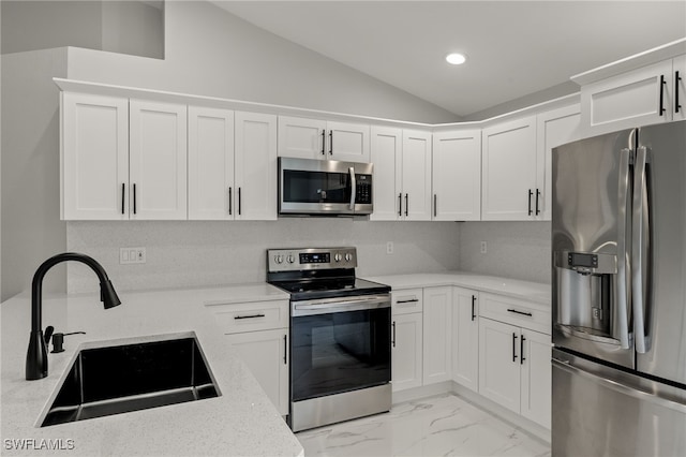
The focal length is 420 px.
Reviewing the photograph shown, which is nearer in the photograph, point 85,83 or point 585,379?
point 585,379

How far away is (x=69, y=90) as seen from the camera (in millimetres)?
2504

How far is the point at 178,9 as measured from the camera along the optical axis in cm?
303

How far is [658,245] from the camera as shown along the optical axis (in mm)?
1715

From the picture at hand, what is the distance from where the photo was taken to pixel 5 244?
279 cm

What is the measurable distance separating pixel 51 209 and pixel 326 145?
1.95 m

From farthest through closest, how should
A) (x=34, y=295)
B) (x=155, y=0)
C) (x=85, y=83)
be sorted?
(x=155, y=0) > (x=85, y=83) > (x=34, y=295)

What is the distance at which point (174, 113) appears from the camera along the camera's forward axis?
2.76 m

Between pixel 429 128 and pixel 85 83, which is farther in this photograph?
pixel 429 128

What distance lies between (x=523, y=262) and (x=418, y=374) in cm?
126

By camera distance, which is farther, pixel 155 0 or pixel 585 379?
pixel 155 0

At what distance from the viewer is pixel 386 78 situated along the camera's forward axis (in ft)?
12.2

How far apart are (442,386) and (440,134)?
212 cm

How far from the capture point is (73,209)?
99.3 inches

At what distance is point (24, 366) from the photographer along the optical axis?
1.28 meters

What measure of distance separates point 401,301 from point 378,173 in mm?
1052

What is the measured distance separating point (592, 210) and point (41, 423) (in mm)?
2190

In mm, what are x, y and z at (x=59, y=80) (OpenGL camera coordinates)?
(-1640, 853, -2424)

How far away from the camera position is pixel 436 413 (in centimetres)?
309

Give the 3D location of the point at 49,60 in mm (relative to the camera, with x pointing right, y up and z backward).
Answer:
(-1969, 1127, -2814)

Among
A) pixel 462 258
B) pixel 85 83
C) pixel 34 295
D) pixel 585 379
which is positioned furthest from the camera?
pixel 462 258

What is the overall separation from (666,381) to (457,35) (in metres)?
2.32

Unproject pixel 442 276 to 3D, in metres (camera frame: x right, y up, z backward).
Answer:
(0.87, -0.42, -3.70)
